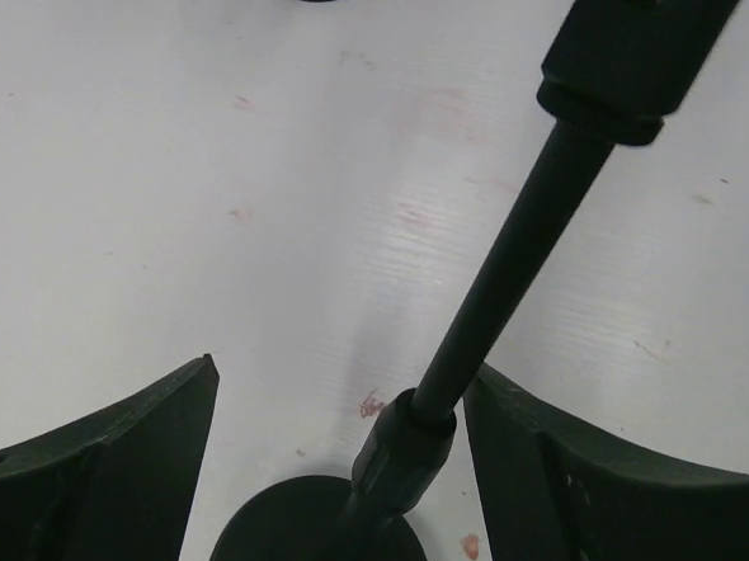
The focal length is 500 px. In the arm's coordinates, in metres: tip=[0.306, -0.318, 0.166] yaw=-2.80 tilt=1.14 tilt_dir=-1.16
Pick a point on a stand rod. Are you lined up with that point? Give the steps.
Stand rod: pixel (573, 158)
Going straight down, the gripper lands at: (389, 407)
Offset right in the image ≈ 0.055 m
Offset up in the image ≈ 0.026 m
Image right, in the arm's axes = (cos(yaw), sin(yaw)) = (cos(-2.80), sin(-2.80)) = (-0.942, -0.335)
Image up, in the arm's axes = (-sin(yaw), cos(yaw)) = (0.335, -0.942)
Move = offset right × image right + offset up × image up = 0.055 × (-0.942, -0.335) + 0.026 × (0.335, -0.942) = (-0.043, -0.043) m
Target = tip + move = (0.306, -0.318) + (-0.043, -0.043) = (0.263, -0.361) m
Length of the move = √((-0.043)² + (-0.043)²) = 0.061 m
Lined up (within 0.02 m)? 0.061 ≥ 0.02, so no
